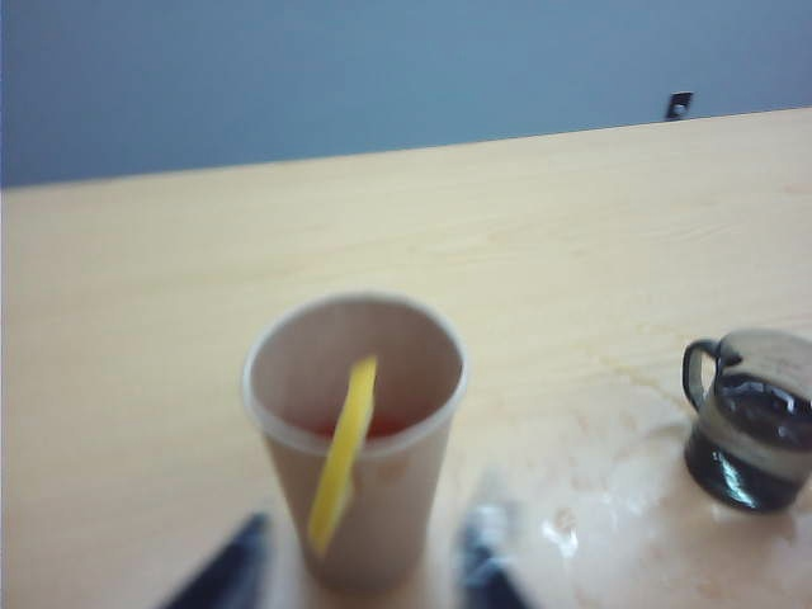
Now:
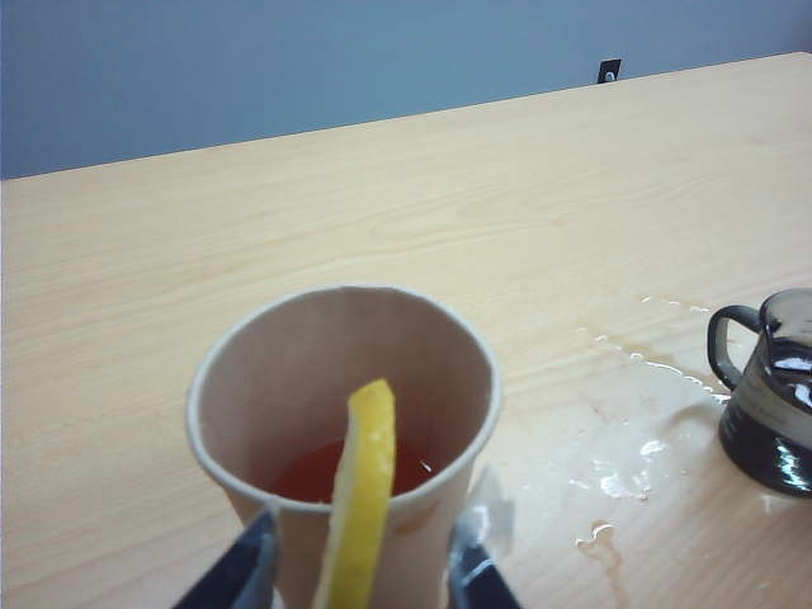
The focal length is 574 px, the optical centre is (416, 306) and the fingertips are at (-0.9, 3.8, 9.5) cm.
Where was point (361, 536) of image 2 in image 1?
[340, 461]
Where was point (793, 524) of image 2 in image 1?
[735, 532]
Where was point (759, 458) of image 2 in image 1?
[711, 473]
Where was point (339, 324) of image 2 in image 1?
[359, 324]
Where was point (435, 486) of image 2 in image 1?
[406, 442]
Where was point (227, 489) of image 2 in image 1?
[262, 434]
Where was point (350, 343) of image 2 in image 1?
[367, 339]
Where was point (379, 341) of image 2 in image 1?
[388, 341]
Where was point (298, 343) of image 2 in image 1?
[327, 336]
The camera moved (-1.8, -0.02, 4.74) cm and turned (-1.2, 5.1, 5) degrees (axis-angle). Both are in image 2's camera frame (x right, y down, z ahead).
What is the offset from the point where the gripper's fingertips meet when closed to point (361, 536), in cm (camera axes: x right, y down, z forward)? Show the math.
In image 1: (340, 461)
Lens distortion: small
Without the rotation = (340, 461) rotated by (1.2, -5.1, -5) degrees = (301, 459)
Parallax in y = 459 - 536 = -77 px
Pixels from centre = 459 - 306 = 153 px
Depth = (focal length × move down - pixels from centre × move ahead) / parallax = (574 × (-0.02) - 153 × 4.74) / (-77) = (-11.48 - 725.22) / (-77) = -736.7 / (-77) = 9.6 cm
Right of the camera = (x - centre x) × depth / focal length = (361 - 416) × 9.6 / 574 = -0.9 cm
Down from the camera = (y - centre y) × depth / focal length = (536 - 306) × 9.6 / 574 = 3.8 cm
From the fingertips = (right, down, depth) - fingertips = (-0.9, 3.8, 9.6) - (-0.9, 3.8, 9.5) = (0.0, 0.0, 0.1) cm
Between the fingers? yes
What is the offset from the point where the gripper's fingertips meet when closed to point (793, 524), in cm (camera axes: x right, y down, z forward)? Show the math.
In image 1: (735, 532)
Lens distortion: small
Without the rotation = (735, 532) rotated by (1.2, -5.1, -5) degrees = (686, 484)
Parallax in x = 686 - 793 = -107 px
Pixels from centre = 686 - 416 = 270 px
Depth = (focal length × move right - pixels from centre × move ahead) / parallax = (574 × (-1.8) - 270 × 4.74) / (-107) = (-1033.2 - 1279.8) / (-107) = -2313 / (-107) = 21.6 cm
Right of the camera = (x - centre x) × depth / focal length = (793 - 416) × 21.6 / 574 = 14.2 cm
Down from the camera = (y - centre y) × depth / focal length = (524 - 306) × 21.6 / 574 = 8.2 cm
From the fingertips = (right, down, depth) - fingertips = (14.2, 8.2, 21.6) - (-0.9, 3.8, 9.5) = (15.1, 4.4, 12.1) cm
Between the fingers? no
